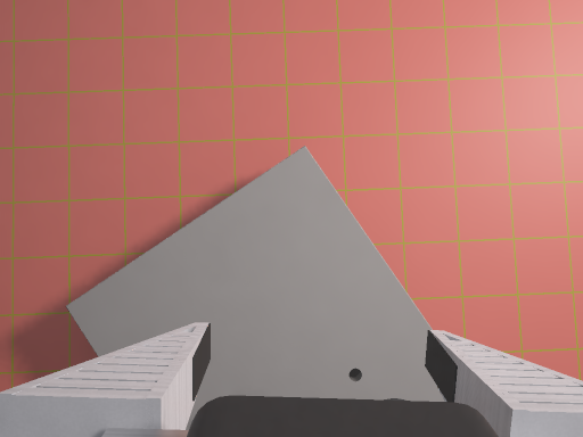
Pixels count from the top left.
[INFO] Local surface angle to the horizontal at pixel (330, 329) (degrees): 0
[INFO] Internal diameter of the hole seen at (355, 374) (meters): 0.006
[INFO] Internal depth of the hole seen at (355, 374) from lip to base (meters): 0.008
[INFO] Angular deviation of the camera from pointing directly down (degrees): 4
